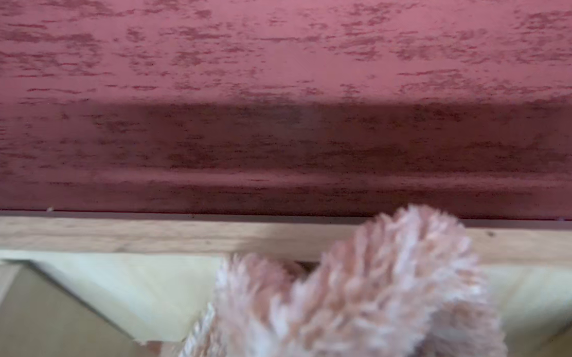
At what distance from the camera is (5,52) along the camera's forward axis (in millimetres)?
384

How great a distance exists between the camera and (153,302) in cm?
13.5

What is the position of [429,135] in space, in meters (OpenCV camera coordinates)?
(0.172, -0.048, 0.397)

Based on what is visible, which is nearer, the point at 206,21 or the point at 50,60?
the point at 206,21

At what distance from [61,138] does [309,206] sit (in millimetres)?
344

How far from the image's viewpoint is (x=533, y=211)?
0.483m

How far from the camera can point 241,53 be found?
13.52 inches

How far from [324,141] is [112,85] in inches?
9.59

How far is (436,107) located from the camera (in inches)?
14.31

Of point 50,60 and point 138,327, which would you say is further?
point 50,60

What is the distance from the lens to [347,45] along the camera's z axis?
32.2 centimetres

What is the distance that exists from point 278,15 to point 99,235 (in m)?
0.253

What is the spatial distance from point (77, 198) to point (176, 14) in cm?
39.6

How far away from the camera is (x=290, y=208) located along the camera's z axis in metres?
0.553

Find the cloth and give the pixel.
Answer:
(344, 343)

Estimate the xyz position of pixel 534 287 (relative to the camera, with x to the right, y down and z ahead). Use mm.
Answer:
(73, 30, 95)

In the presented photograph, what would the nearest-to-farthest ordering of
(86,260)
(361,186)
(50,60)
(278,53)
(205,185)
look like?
(86,260), (278,53), (50,60), (361,186), (205,185)

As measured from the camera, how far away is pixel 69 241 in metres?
0.113
